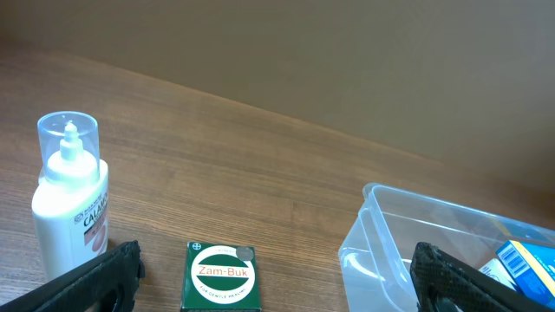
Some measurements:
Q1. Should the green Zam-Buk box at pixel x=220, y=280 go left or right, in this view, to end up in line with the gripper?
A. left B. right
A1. B. right

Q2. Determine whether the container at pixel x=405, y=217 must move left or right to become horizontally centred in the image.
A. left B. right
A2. A. left

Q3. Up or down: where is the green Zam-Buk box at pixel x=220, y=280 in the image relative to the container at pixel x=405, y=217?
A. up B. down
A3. B. down

